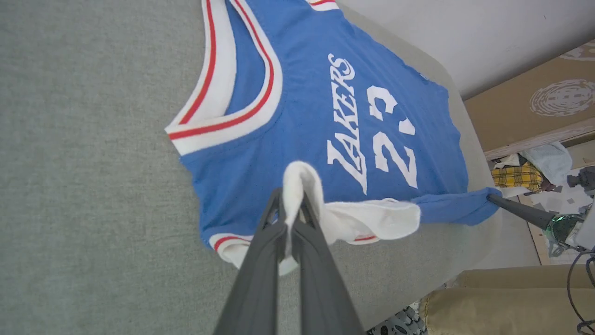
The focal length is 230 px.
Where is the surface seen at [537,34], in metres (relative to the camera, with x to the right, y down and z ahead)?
(0.787, -0.417, 0.687)

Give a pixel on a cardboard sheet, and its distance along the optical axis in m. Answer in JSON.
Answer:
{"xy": [534, 108], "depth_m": 0.797}

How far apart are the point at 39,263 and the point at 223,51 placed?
0.188 m

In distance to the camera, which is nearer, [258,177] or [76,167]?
[76,167]

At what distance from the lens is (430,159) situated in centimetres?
33.9

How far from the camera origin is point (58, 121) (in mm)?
129

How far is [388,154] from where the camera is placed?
0.943ft

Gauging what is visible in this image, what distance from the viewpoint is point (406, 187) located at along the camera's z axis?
0.294 m

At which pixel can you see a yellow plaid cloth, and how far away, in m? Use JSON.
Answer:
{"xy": [518, 176], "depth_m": 1.199}

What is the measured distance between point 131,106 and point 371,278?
0.263 metres

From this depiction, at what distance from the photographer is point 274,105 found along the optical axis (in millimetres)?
210

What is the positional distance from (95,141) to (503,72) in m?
1.274

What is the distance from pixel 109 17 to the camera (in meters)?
0.162

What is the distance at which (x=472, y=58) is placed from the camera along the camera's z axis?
0.786 metres

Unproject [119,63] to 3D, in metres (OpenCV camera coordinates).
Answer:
(-0.122, -0.069, 0.155)

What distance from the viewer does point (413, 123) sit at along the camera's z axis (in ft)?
1.141

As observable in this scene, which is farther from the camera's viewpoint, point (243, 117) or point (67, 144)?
point (243, 117)

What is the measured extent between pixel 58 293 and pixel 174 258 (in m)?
0.057

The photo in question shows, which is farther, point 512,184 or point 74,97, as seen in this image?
point 512,184
